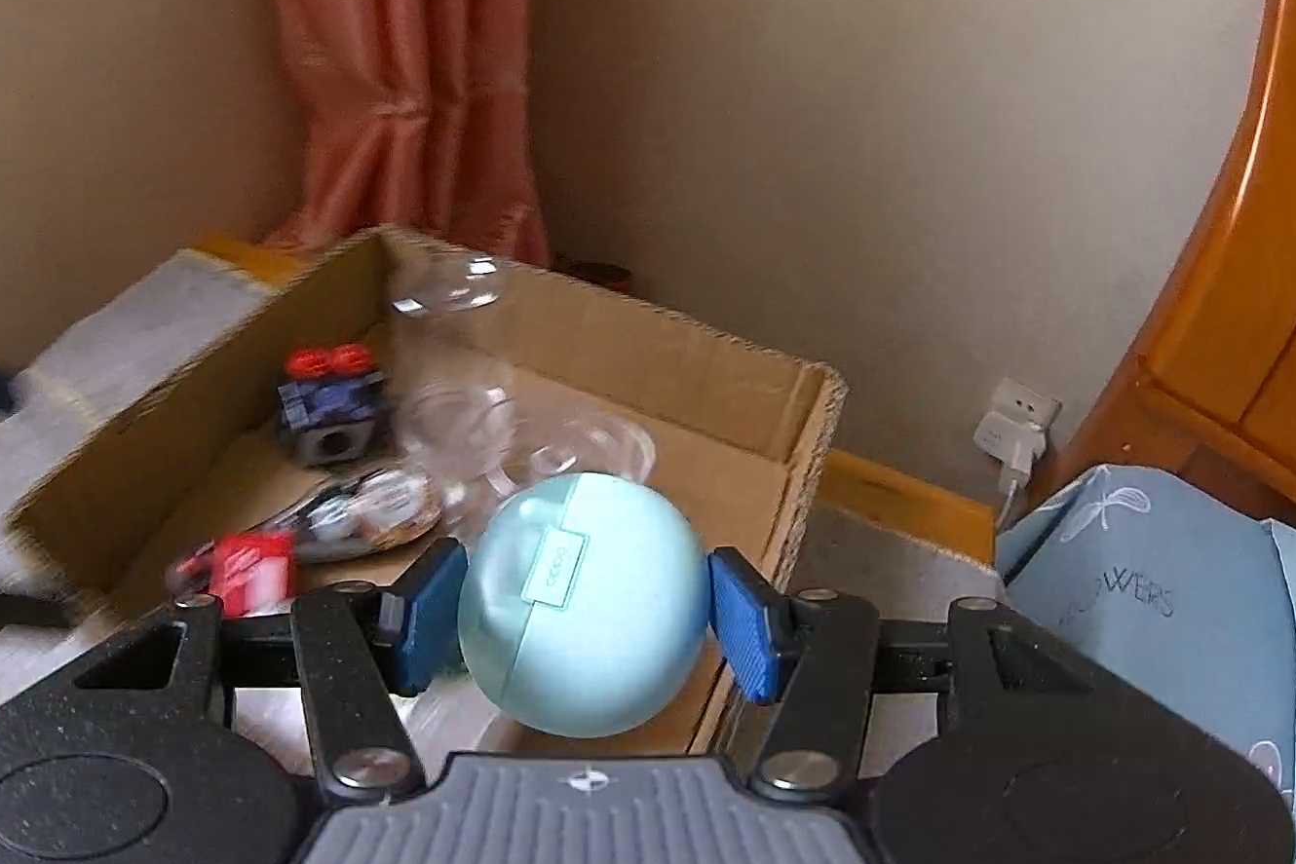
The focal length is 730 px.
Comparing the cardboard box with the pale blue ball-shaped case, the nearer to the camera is the pale blue ball-shaped case.
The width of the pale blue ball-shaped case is 4.4 cm.
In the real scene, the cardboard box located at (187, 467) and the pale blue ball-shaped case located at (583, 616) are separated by 24.7 cm, point to point.
